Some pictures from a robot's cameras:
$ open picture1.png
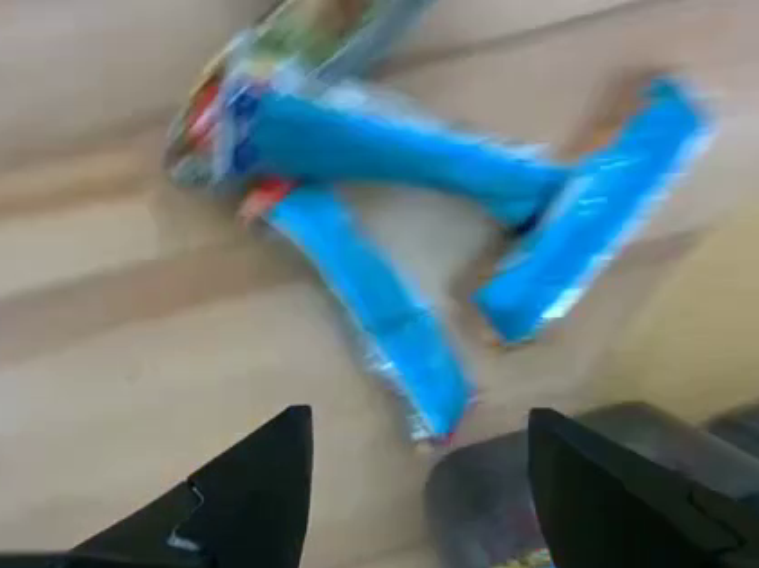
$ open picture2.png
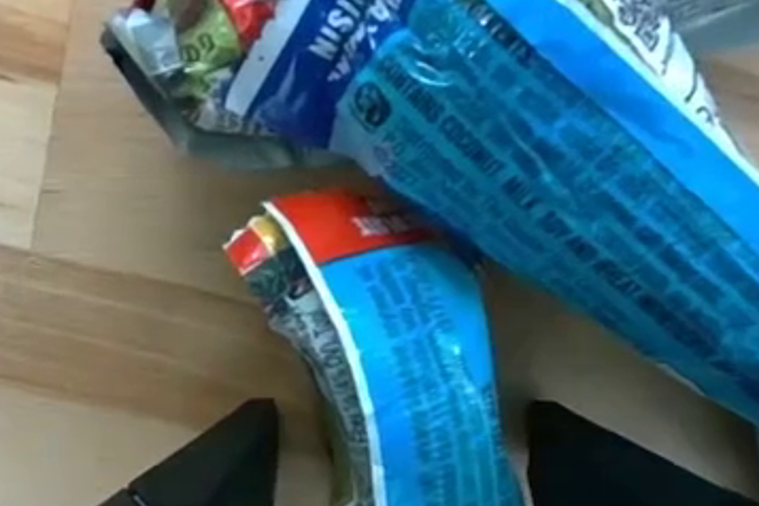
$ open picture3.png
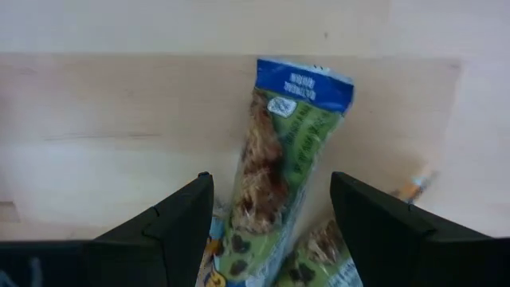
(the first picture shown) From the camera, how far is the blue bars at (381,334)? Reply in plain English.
Estimated at 22.6cm.

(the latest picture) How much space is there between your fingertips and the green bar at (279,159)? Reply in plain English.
I estimate 1.9cm.

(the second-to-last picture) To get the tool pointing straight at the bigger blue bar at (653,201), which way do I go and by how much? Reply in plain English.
Shift 2.1cm to the right and 4.2cm up.

